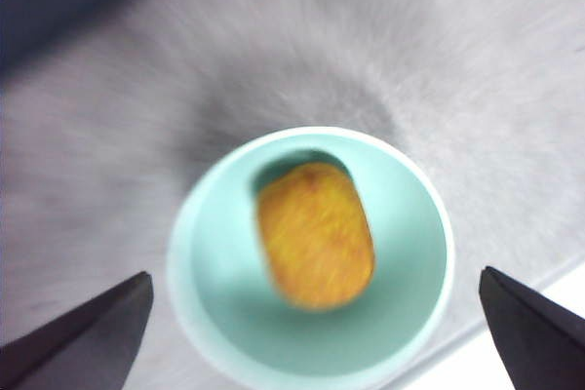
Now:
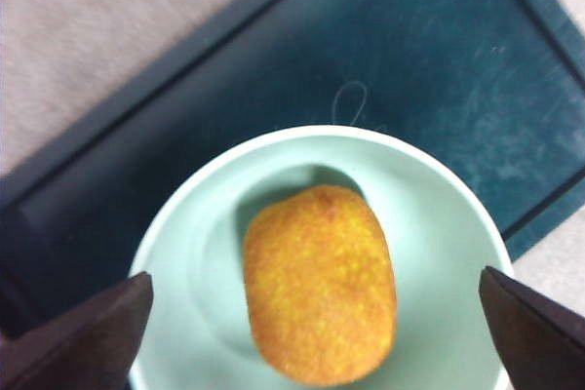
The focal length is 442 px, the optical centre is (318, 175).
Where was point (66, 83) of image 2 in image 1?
out of view
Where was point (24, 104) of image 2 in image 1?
out of view
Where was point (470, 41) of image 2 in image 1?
out of view
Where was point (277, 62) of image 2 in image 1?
out of view
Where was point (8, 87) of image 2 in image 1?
out of view
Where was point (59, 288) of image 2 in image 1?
out of view
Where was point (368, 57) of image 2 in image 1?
out of view
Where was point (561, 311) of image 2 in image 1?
on the gripper
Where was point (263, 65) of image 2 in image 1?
out of view
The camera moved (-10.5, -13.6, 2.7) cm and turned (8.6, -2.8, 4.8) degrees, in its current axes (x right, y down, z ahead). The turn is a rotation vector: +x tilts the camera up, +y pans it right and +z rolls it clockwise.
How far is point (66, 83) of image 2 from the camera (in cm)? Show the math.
Same point in image 1: out of view, so can't triangulate
Depth ≈ 18.9 cm
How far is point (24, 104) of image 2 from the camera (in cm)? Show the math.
Same point in image 1: out of view, so can't triangulate
Depth ≈ 18.8 cm
